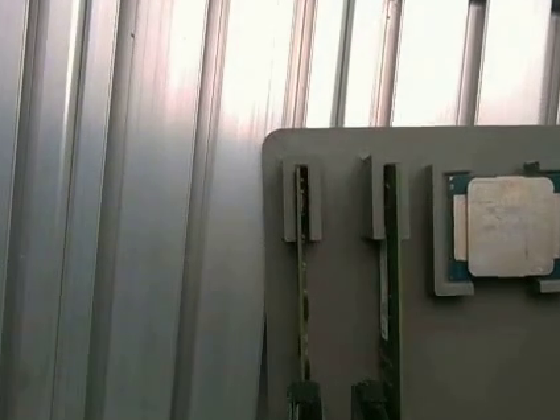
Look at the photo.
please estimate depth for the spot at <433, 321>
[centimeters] 23.0 cm
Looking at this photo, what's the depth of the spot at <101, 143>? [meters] 0.242 m
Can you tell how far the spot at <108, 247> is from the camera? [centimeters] 24.1 cm
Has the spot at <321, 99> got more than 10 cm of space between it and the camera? Yes
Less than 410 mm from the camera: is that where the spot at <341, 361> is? Yes
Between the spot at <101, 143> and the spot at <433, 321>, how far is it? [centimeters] 17.1 cm
